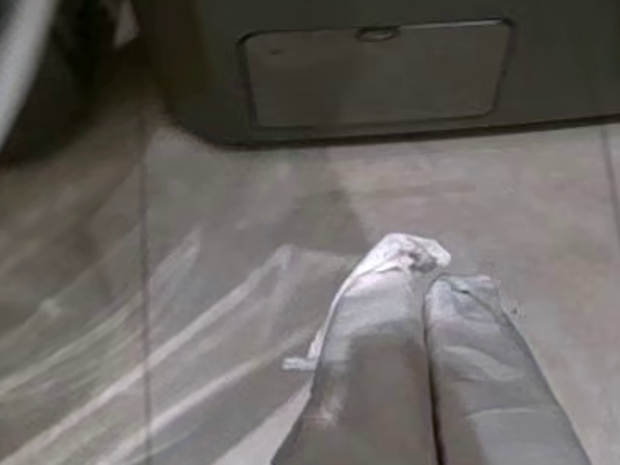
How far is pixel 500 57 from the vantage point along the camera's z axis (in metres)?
0.652

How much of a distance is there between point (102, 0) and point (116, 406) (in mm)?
269

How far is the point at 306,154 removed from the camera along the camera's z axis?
0.752 m

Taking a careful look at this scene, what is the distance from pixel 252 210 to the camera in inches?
28.99

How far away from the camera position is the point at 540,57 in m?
0.658

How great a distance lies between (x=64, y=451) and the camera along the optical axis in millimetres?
670

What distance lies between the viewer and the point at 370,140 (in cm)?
74.9

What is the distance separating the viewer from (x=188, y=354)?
2.280ft

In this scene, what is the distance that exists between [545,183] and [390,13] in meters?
0.201

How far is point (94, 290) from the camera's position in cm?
71.7

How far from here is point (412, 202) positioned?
2.409 feet

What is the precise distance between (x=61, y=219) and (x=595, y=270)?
37.9 centimetres

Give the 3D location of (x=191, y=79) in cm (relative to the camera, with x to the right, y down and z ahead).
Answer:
(-7.6, -9.6, 66.8)

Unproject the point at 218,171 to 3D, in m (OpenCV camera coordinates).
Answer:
(-0.067, -0.043, 0.750)

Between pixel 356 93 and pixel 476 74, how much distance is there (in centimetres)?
7.8

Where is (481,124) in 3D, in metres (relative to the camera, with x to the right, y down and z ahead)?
(0.118, -0.074, 0.724)
